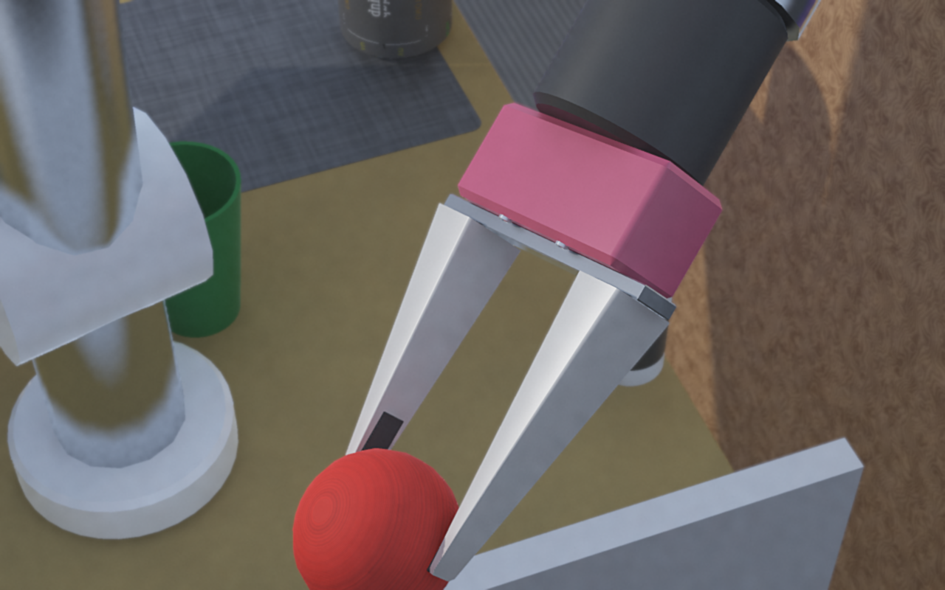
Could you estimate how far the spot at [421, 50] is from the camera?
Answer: Roughly 125.1 centimeters
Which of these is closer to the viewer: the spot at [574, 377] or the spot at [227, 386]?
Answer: The spot at [574, 377]
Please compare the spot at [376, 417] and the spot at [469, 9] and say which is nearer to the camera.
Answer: The spot at [376, 417]
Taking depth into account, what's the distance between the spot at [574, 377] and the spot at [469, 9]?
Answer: Roughly 186.4 centimeters
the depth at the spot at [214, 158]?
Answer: Roughly 103.2 centimeters
